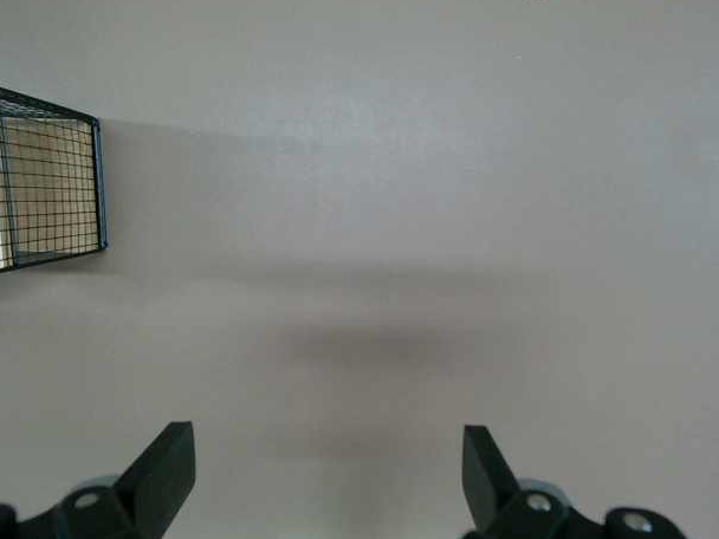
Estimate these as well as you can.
Question: How far from the camera would you say the spot at (x=532, y=329) is?
Answer: 57.2 cm

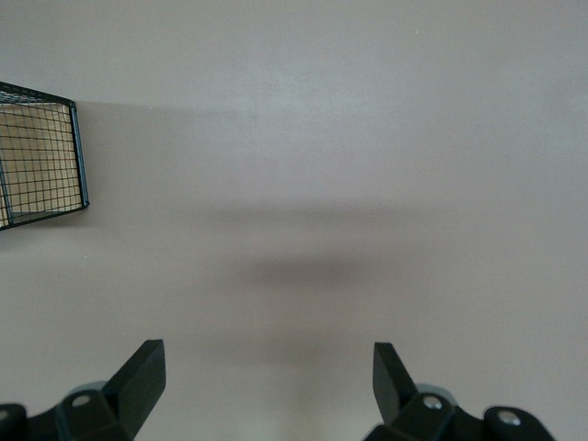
Question: How far from the camera would you say the spot at (x=46, y=123) is?
Answer: 49.7 cm

